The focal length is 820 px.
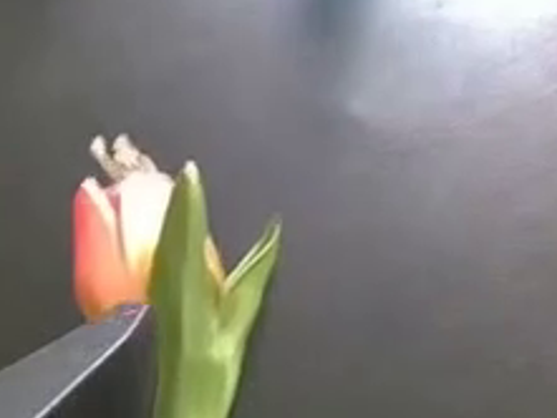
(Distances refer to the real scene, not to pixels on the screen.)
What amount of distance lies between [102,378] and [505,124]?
24.8 cm

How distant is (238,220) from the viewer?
26.5 cm

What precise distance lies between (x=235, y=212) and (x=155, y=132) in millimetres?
47

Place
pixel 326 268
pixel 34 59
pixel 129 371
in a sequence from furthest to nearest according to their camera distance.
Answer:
pixel 34 59 → pixel 326 268 → pixel 129 371

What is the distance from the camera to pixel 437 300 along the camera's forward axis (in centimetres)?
24.9

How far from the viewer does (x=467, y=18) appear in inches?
14.00

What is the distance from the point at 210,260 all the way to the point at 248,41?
14.2 centimetres

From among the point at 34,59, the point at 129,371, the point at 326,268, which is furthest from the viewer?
the point at 34,59

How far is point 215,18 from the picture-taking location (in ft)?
1.12

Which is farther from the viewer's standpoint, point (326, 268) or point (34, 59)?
point (34, 59)

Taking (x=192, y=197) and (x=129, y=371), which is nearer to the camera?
(x=129, y=371)

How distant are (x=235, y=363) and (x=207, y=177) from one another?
0.255 feet

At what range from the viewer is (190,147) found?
0.29 meters

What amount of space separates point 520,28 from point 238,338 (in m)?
0.21

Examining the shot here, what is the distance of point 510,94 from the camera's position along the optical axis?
32.2cm

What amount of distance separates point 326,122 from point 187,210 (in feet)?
0.35

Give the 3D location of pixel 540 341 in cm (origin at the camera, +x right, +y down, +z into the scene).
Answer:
(7.8, 3.9, 24.1)

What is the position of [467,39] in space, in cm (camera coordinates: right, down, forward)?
(8.1, -7.2, 34.6)

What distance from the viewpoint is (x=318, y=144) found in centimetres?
29.3

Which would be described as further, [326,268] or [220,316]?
[326,268]

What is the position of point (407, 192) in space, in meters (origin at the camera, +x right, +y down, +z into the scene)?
(0.044, -0.006, 0.279)

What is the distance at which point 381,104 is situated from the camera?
1.019 feet

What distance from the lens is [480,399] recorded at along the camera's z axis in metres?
0.23
